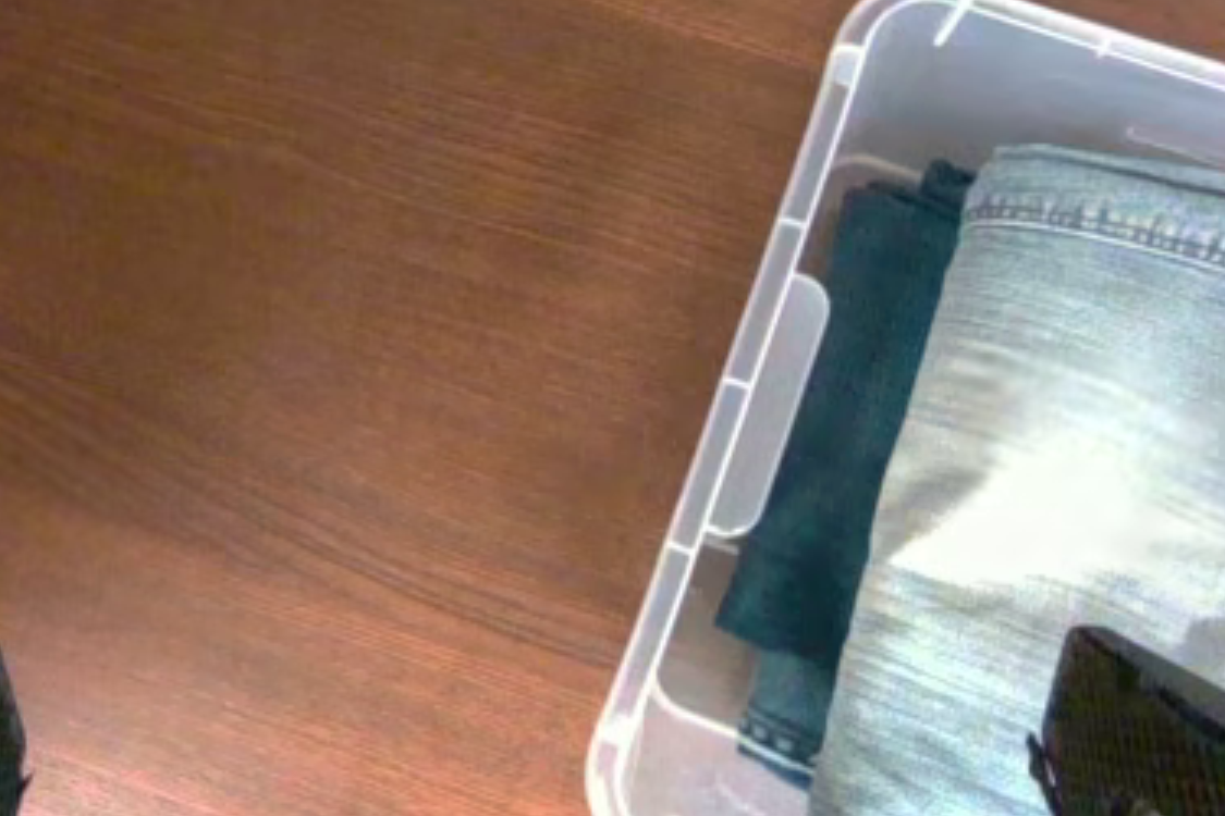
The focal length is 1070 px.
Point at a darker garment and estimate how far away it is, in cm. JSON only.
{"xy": [850, 429], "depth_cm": 37.8}
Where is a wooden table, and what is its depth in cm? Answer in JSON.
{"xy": [217, 217], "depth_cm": 47.7}
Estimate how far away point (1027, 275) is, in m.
0.346
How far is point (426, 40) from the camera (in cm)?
47.9
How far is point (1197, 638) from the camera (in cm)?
32.1
